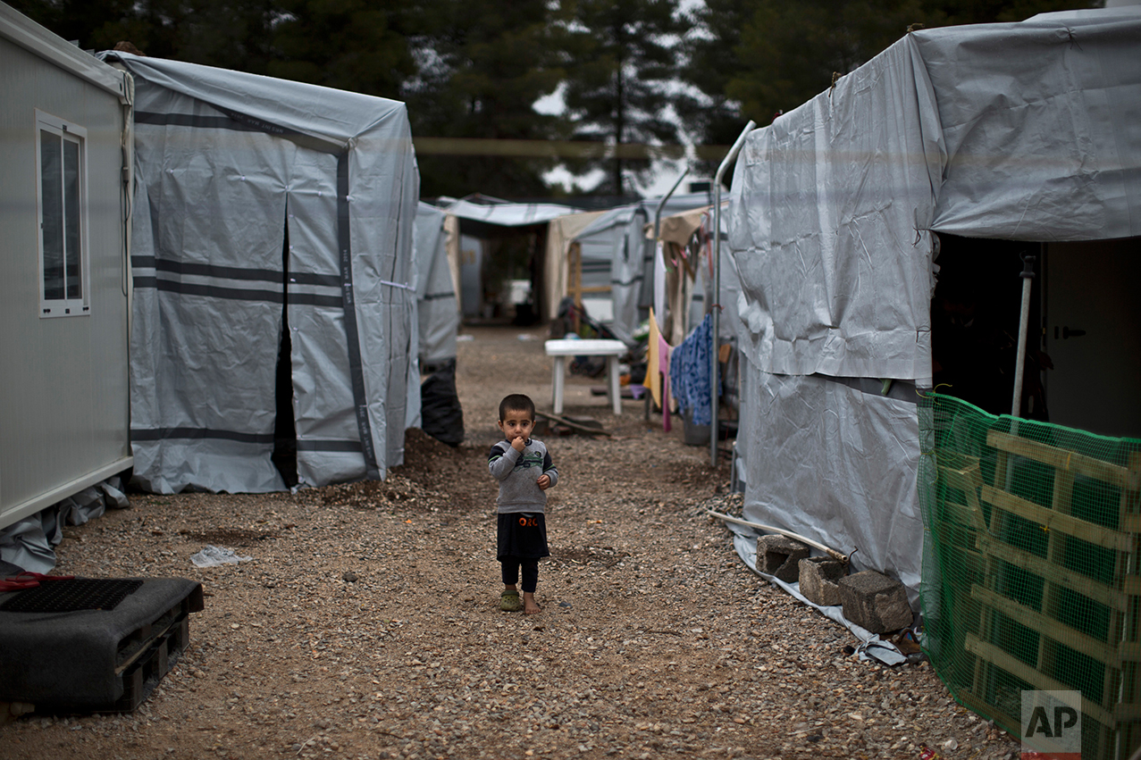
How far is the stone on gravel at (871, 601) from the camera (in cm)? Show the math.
Endpoints: (841, 603), (909, 603)
Actual size: about 27.2 cm
Size in the image = 909 - 841 = 68 px
Focal length: about 910 px
Depth = focal length * actual size / size in the image = 910 * 27.2 / 68 = 364.0 cm
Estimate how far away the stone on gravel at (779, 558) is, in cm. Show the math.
Endpoints: (759, 537), (807, 557)
Actual size: about 26.9 cm
Size in the image = sqrt((807 - 759)^2 + (557 - 537)^2) = 52 px
Depth = focal length * actual size / size in the image = 910 * 26.9 / 52 = 470.8 cm
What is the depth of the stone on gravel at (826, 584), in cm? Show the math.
Endpoints: (823, 558), (823, 605)
Actual size: about 21.9 cm
Size in the image = 605 - 558 = 47 px
Depth = focal length * actual size / size in the image = 910 * 21.9 / 47 = 424.0 cm
